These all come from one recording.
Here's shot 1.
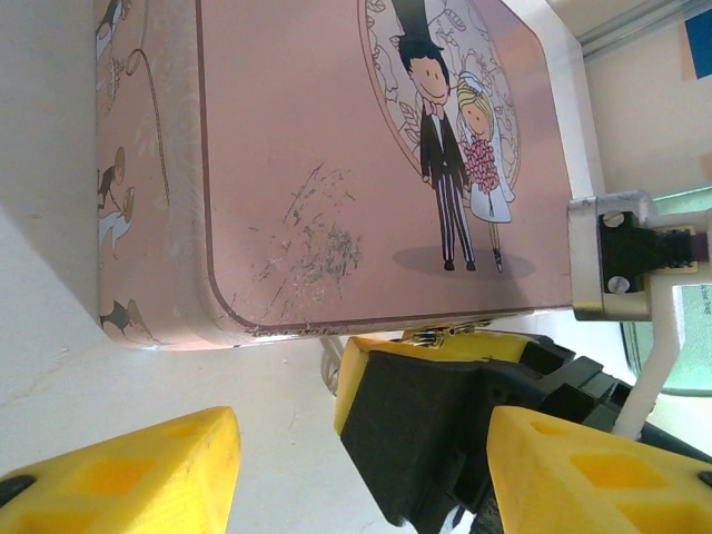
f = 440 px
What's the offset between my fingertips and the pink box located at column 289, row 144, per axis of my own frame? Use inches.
0.8 in to the left, 2.0 in up and 2.1 in forward in the gripper frame.

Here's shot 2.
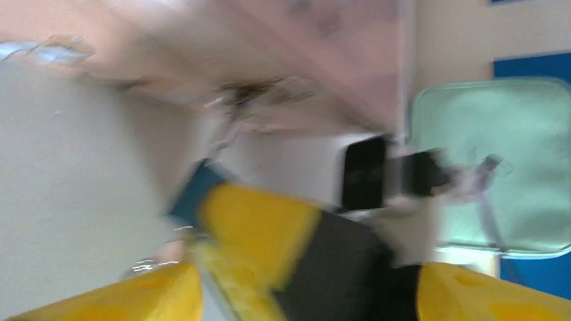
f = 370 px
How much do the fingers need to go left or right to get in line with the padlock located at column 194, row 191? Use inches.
Close to 1.6 in to the left.

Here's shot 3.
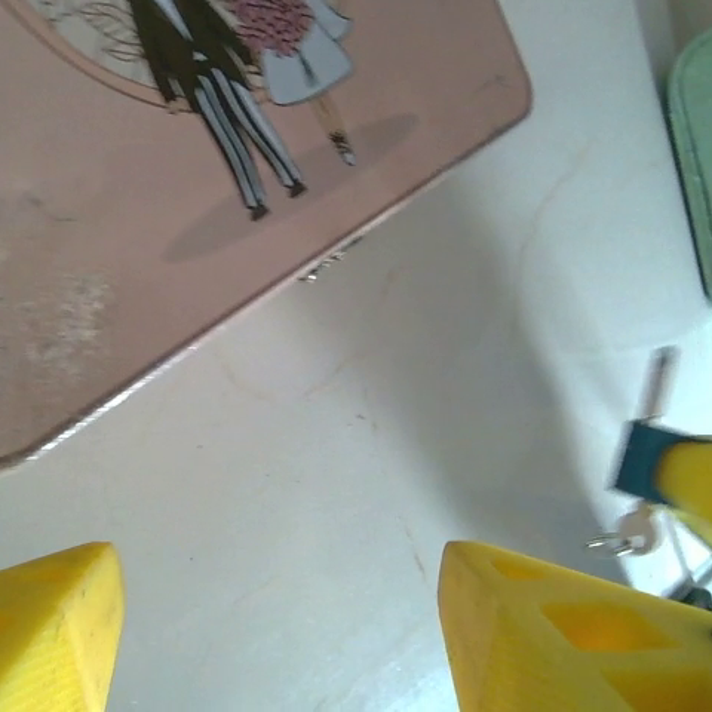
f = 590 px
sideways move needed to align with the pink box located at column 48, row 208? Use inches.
It comes to 2.0 in to the left.

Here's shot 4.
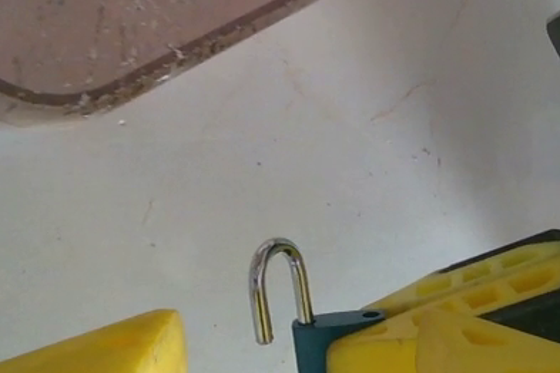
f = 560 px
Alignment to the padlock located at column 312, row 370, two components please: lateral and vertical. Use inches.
Correction is 0.1 in to the right and 1.7 in down.

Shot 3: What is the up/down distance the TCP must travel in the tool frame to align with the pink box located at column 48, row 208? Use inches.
A correction of 1.8 in up.

